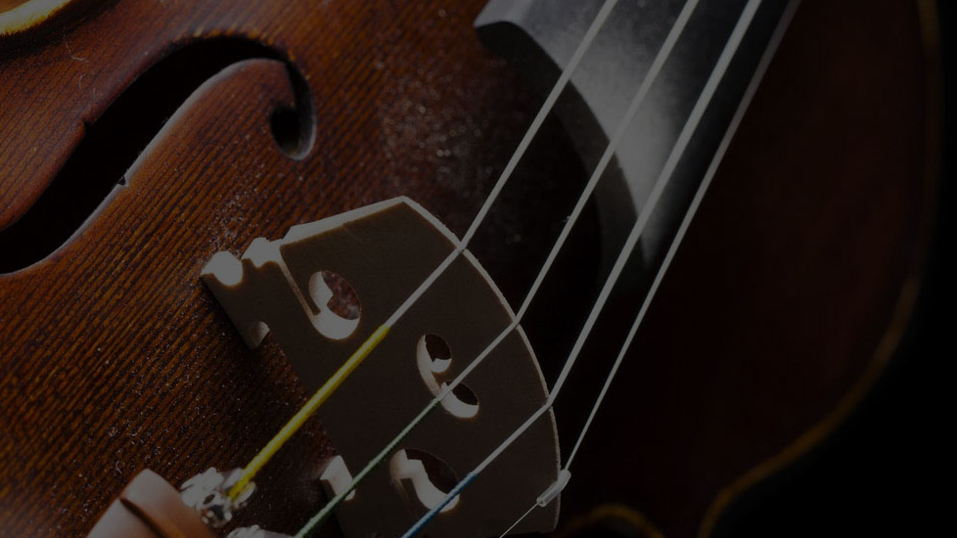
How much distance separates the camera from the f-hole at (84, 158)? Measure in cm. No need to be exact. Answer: 17 cm
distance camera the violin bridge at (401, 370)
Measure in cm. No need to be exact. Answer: 17 cm
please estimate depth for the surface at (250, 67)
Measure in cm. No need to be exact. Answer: 18 cm
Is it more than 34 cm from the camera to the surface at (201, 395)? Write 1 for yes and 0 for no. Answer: 0
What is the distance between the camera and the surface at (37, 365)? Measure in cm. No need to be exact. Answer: 16 cm
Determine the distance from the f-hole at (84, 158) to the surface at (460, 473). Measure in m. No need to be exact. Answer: 0.05 m
